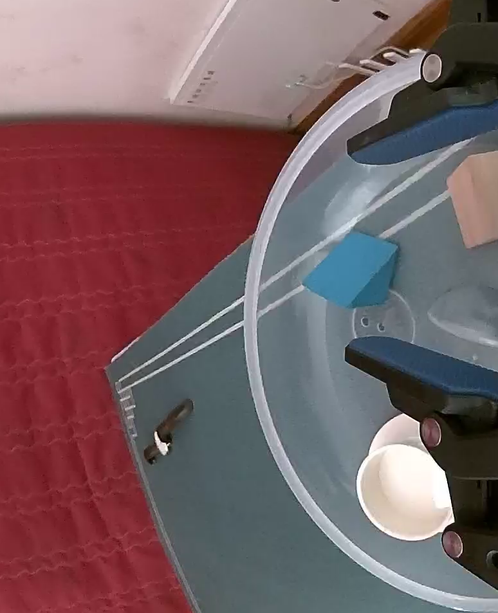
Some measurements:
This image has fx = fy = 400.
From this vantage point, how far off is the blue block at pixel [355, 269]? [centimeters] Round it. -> 17 centimeters.
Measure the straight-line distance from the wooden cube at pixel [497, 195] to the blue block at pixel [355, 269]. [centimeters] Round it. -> 7 centimeters.
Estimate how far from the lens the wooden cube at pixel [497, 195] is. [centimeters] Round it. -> 11 centimeters.
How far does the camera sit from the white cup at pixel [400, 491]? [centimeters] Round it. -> 16 centimeters.
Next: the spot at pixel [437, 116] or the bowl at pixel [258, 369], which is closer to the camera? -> The spot at pixel [437, 116].
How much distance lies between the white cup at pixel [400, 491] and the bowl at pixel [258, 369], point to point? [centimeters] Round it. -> 10 centimeters.
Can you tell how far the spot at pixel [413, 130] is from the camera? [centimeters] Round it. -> 8 centimeters.
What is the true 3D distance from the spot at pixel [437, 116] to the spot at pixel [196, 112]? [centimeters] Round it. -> 87 centimeters.
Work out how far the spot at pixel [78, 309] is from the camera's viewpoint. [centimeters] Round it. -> 60 centimeters.
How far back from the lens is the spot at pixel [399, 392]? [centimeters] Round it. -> 9 centimeters.
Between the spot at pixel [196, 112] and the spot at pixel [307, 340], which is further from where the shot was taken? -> The spot at pixel [196, 112].
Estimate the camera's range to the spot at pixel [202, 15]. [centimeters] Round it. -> 55 centimeters.
